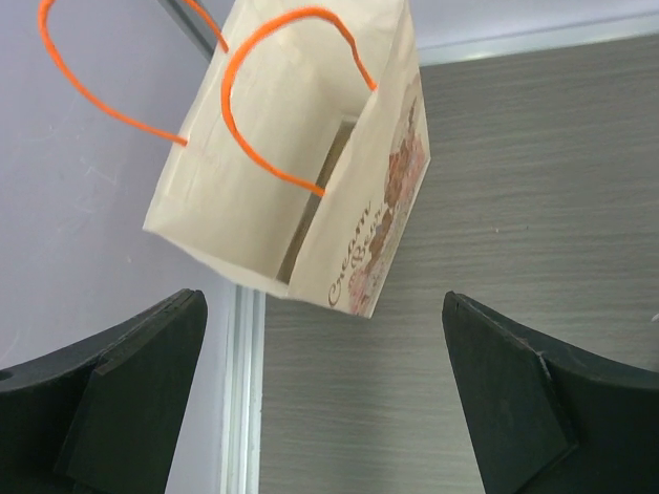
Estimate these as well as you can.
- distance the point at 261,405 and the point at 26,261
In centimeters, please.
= 30.5
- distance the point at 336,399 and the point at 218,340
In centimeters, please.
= 16.8
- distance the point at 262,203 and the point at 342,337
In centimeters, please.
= 19.3
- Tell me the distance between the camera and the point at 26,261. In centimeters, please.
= 29.0
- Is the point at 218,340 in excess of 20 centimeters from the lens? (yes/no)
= yes
